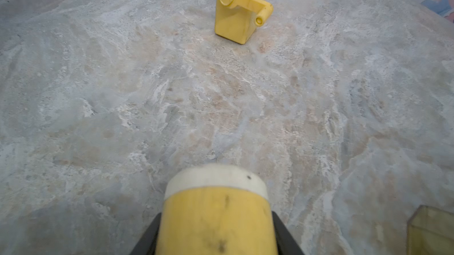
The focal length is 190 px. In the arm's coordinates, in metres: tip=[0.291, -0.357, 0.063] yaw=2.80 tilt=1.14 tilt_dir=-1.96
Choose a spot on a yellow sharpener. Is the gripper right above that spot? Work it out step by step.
Yellow sharpener: at (214, 239)
Going straight down, the gripper lands at: (216, 219)
Gap right in the picture ~ -0.004 m
Gap up in the picture ~ -0.012 m
Picture right, in the arm's axes = (cos(yaw), sin(yaw)) = (cos(2.80), sin(2.80)) = (-0.942, 0.335)
Picture up, in the arm's axes = (-sin(yaw), cos(yaw)) = (-0.335, -0.942)
Move = gap right * picture right + gap up * picture up = -0.004 * (-0.942, 0.335) + (-0.012) * (-0.335, -0.942) = (0.008, 0.010) m
Goal = tip + move = (0.291, -0.357) + (0.008, 0.010) = (0.299, -0.347) m
Distance to move = sqrt(0.008**2 + 0.010**2) = 0.013 m
Lined up (within 0.02 m)? 0.013 < 0.02, so yes
